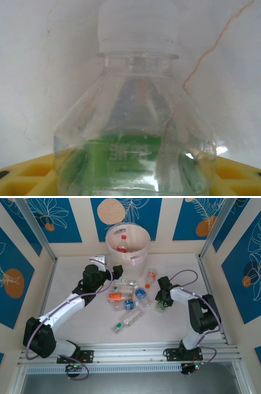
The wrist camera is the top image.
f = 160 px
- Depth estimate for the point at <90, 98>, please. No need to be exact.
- 10 cm
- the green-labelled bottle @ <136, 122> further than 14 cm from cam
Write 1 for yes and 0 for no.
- 0
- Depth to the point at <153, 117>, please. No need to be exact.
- 10 cm
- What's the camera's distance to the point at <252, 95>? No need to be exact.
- 9 cm
